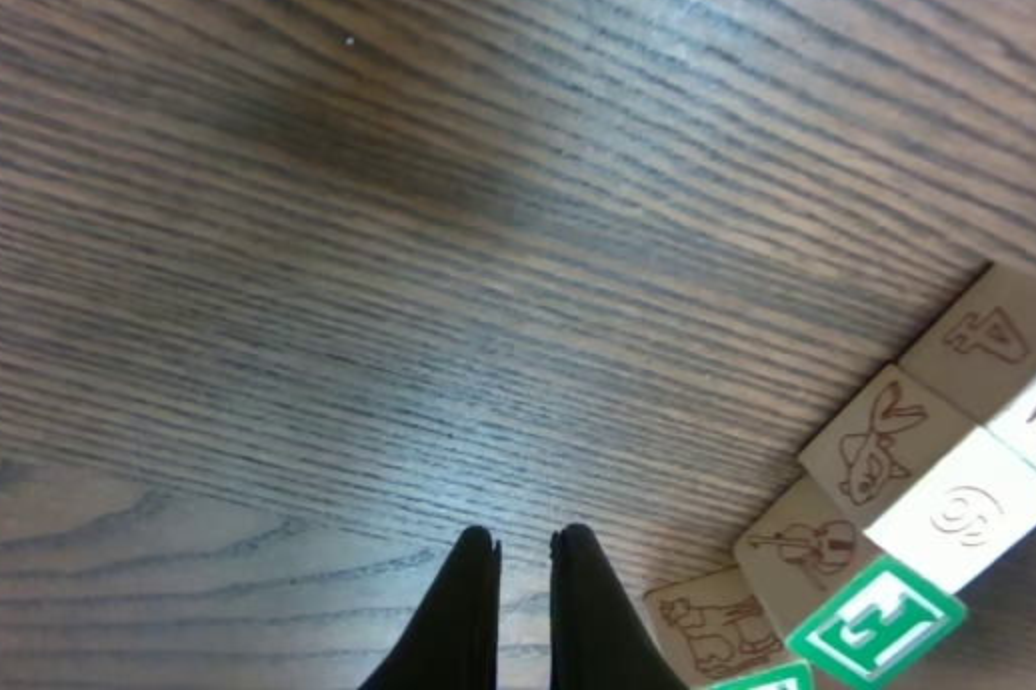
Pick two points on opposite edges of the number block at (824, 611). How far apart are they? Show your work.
Physical size ≈ 2.8 cm
Edges: (792, 650), (877, 549)
Apparent size = √((877 − 792)² + (650 − 549)²) = 132 px
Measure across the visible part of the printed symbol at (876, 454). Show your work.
Physical size ≈ 2.4 cm
Edges: (844, 492), (918, 406)
Apparent size = √((918 − 844)² + (492 − 406)²) = 113 px
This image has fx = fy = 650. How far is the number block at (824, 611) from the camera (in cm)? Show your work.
Depth = focal length × physical size ÷ apparent size = 650 × 2.8 ÷ 132 = 13.8 cm
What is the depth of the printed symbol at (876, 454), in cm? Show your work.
Depth = focal length × physical size ÷ apparent size = 650 × 2.4 ÷ 113 = 13.8 cm
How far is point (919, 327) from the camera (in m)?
0.14
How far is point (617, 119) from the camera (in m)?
0.12
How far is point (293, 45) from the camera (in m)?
0.12
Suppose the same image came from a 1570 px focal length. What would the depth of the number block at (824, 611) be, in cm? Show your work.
Depth = focal length × physical size ÷ apparent size = 1570 × 2.8 ÷ 132 = 33.3 cm
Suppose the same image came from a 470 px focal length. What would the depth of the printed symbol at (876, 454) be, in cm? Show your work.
Depth = focal length × physical size ÷ apparent size = 470 × 2.4 ÷ 113 = 10.0 cm
